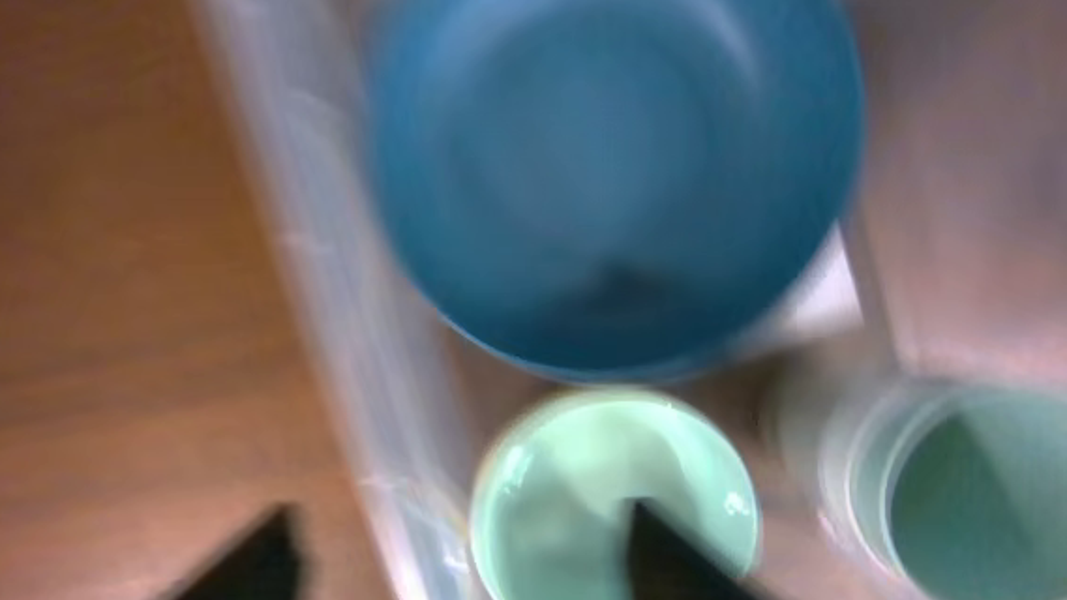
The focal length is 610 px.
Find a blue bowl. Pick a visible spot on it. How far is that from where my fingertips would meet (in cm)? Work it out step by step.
Where the fingertips would meet: pixel (462, 531), depth ≈ 9.5 cm
Blue bowl: pixel (619, 117), depth ≈ 29.9 cm
Forward = object depth - fingertip depth = 29.9 - 9.5 = 20.4 cm
Right of the fingertips ≈ 7.5 cm
Down from the fingertips ≈ -13.2 cm
Straight-line distance = sqrt(forward^2 + right^2 + down^2) = sqrt(20.4^2 + 7.5^2 + (-13.2)^2) = 25.4 cm
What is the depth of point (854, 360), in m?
0.320
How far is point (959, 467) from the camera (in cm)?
25.5
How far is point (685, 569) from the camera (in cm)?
7.0
